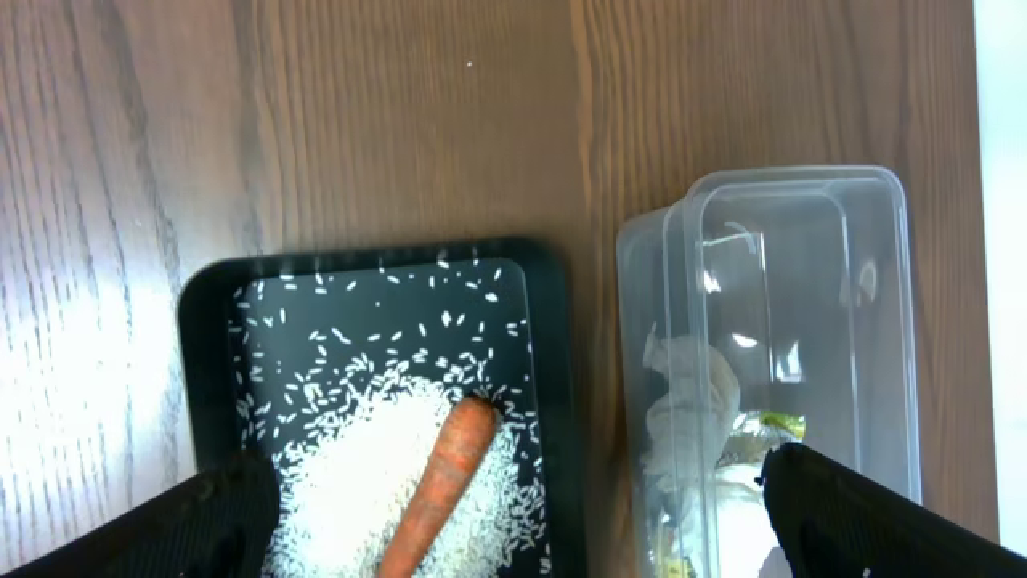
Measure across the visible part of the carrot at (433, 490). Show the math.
True size ≈ 2.4 cm
Edge pixels: (419, 484), (458, 502)
Apparent size = √((458 − 419)² + (502 − 484)²) = 43 px
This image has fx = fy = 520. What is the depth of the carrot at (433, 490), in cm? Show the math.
Distance = focal length × true size / apparent size = 520 × 2.4 / 43 = 29.0 cm
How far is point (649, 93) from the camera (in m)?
0.34
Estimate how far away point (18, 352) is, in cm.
25.2
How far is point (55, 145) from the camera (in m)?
0.25
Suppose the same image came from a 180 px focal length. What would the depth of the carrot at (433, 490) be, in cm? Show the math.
Distance = focal length × true size / apparent size = 180 × 2.4 / 43 = 10.0 cm
